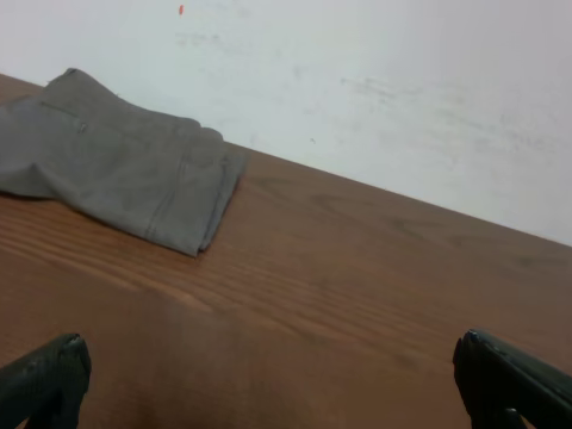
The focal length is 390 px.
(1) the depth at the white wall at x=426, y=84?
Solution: Around 53.7 cm.
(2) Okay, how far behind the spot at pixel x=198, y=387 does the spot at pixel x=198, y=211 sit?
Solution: Around 13.5 cm.
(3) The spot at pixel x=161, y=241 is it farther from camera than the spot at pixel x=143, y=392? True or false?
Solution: True.
